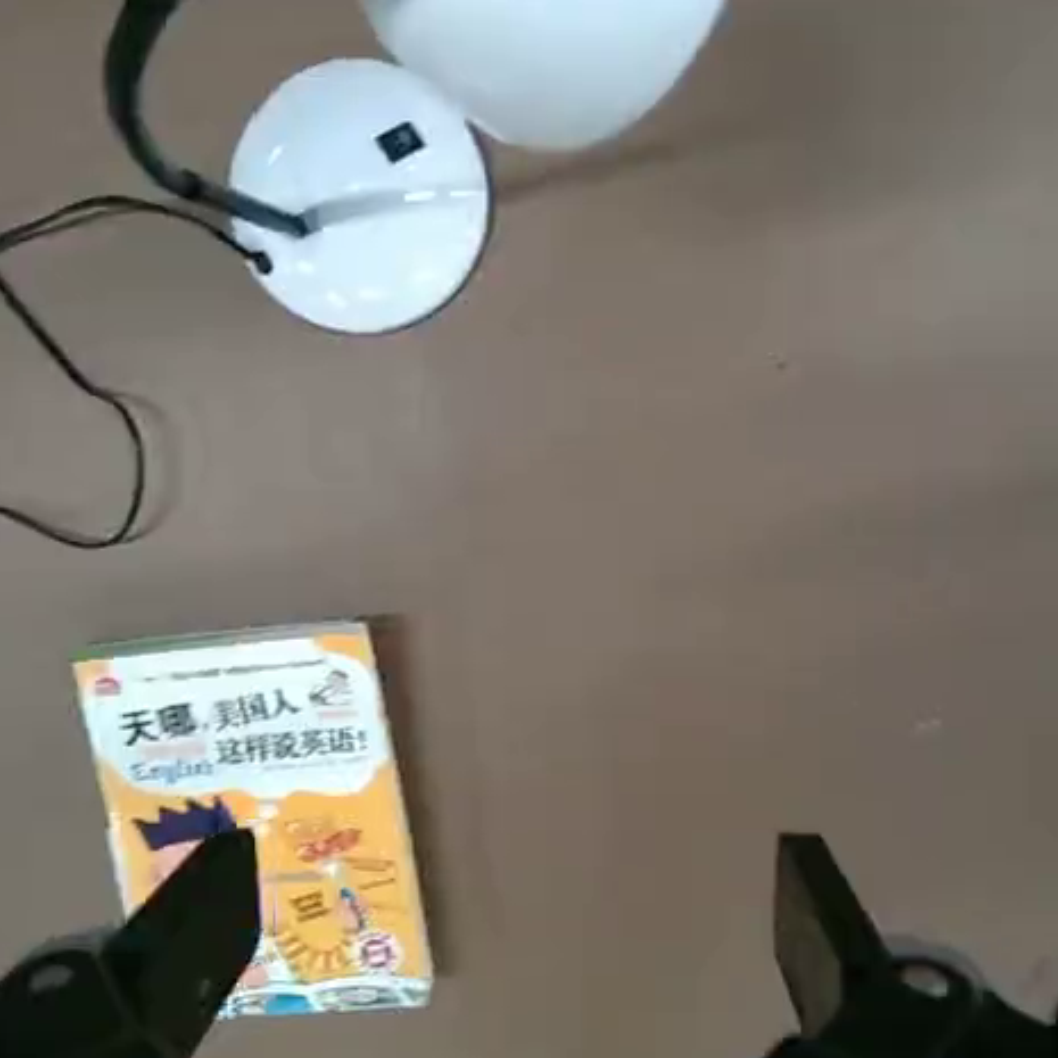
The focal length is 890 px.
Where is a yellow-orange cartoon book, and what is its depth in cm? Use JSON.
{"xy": [253, 729], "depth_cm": 50.6}
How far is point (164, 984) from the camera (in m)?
0.110
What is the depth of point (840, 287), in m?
0.475
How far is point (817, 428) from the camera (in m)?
0.488
